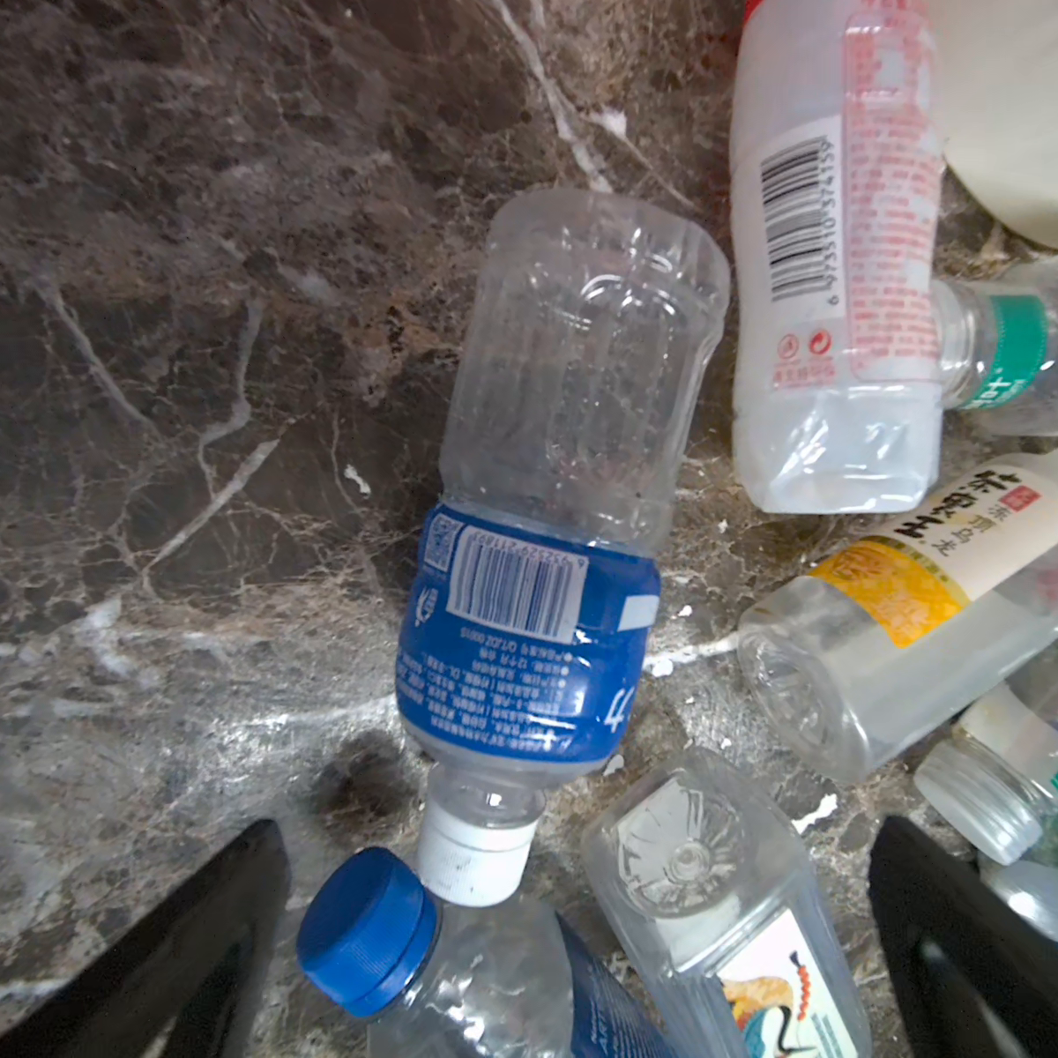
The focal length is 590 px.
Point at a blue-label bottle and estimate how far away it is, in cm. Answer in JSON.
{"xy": [532, 631], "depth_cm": 12.7}
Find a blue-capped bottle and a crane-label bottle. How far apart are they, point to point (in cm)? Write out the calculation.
Blue-capped bottle: at (367, 931), depth ≈ 14.4 cm
Crane-label bottle: at (715, 906), depth ≈ 16.2 cm
Offset in the image plane ≈ 8.9 cm
Depth offset = 16.2 - 14.4 = 1.8 cm
Total distance = √(offset in the image plane² + depth offset²) = √(8.9² + 1.8²) = 9.1 cm
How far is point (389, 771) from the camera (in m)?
0.18
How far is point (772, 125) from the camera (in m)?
0.15
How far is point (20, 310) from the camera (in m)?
0.14
